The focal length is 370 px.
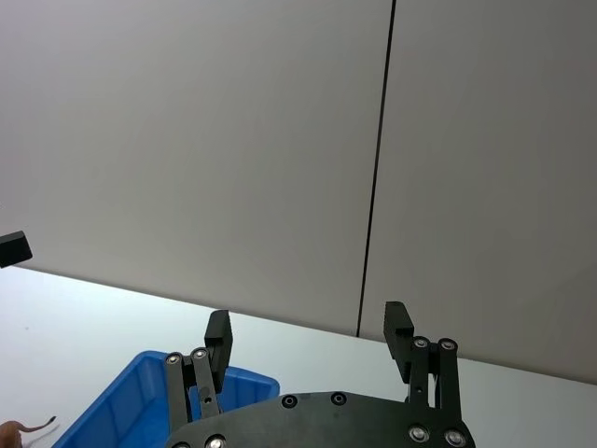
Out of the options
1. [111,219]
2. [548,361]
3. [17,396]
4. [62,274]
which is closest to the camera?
[17,396]

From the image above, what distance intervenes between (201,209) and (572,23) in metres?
0.508

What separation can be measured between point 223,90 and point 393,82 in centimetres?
22.3

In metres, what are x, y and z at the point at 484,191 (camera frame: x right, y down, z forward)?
(0.231, -0.040, 0.448)

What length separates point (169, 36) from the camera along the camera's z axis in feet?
1.613

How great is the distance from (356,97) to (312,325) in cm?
35.6

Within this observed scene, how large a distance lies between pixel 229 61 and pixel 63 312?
0.490 m

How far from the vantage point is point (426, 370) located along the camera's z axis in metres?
0.131

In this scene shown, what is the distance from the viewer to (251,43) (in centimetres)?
46.5

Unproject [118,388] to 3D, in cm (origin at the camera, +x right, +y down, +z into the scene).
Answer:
(-19.3, 17.8, 39.6)

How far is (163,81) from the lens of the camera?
20.35 inches

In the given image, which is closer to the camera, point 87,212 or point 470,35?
point 470,35

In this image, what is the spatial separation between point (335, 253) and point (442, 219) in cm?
15.5

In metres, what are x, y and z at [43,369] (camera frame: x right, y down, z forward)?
(-0.351, 0.201, 0.504)

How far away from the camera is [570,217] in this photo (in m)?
0.430

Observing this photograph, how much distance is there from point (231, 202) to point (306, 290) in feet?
0.590

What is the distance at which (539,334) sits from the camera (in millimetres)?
493

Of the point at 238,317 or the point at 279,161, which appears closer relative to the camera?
the point at 279,161

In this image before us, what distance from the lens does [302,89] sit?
18.44 inches

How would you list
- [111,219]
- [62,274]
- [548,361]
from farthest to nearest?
1. [62,274]
2. [111,219]
3. [548,361]

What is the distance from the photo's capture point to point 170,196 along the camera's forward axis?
58.4cm

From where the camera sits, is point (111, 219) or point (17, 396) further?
point (111, 219)

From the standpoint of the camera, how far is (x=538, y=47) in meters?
0.380
